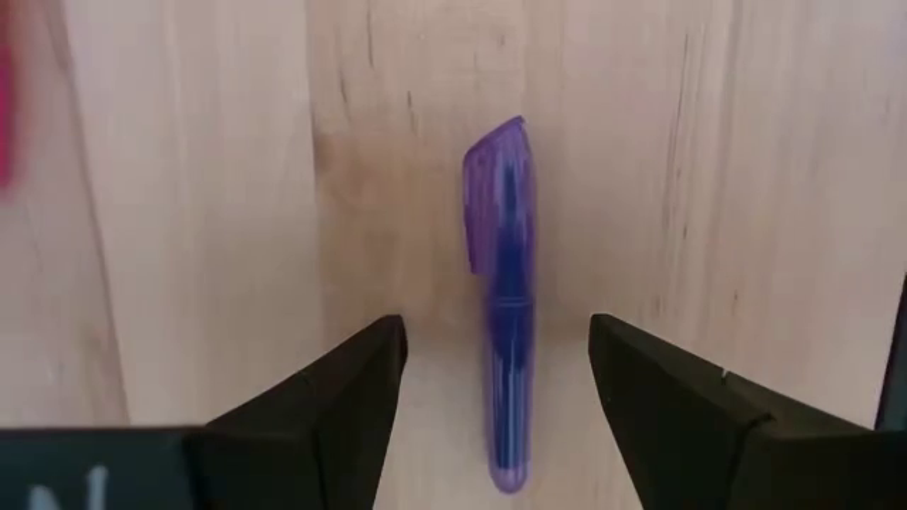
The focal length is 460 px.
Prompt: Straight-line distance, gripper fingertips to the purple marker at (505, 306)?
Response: 17 mm

